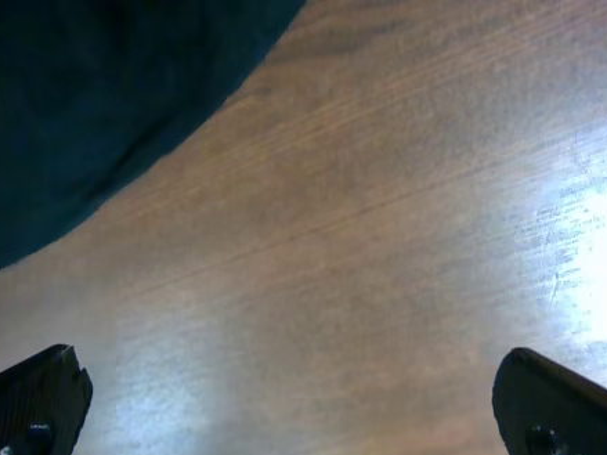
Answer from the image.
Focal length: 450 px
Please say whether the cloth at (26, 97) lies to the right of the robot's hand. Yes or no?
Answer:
No.
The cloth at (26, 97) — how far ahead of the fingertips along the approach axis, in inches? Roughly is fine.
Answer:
7
